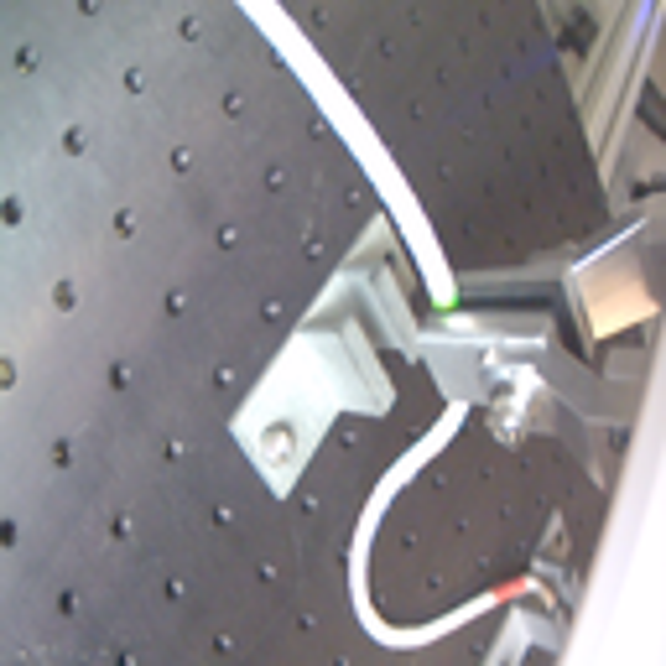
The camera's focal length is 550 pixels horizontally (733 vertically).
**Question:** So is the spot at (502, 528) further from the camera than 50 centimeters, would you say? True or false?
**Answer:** False

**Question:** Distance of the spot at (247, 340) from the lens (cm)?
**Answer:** 18.1

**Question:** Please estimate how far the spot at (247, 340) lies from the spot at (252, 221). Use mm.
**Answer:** 30

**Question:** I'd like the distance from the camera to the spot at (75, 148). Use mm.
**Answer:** 147

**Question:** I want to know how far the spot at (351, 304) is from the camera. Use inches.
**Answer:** 7.9

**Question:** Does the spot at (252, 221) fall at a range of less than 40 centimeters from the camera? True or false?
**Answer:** True

